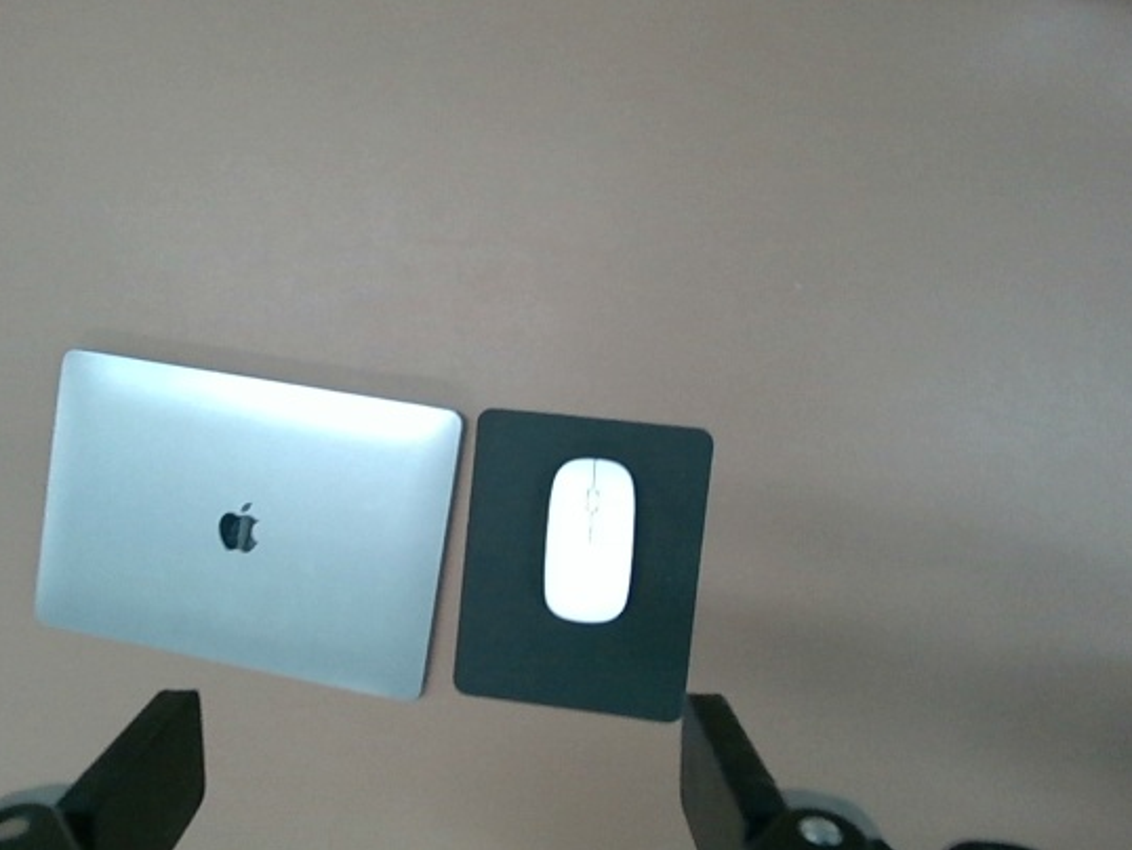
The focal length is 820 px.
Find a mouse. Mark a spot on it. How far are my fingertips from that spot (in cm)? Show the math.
Where the fingertips would meet: pixel (441, 736), depth ≈ 16.4 cm
Mouse: pixel (590, 537), depth ≈ 55.2 cm
Ahead = object depth - fingertip depth = 55.2 - 16.4 = 38.8 cm
Right of the fingertips ≈ 7.6 cm
Down from the fingertips ≈ 1.2 cm
Total distance = sqrt(ahead^2 + right^2 + down^2) = sqrt(38.8^2 + 7.6^2 + 1.2^2) = 39.6 cm
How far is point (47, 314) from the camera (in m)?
0.61
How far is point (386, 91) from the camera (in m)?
0.58
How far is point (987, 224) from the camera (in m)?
0.54
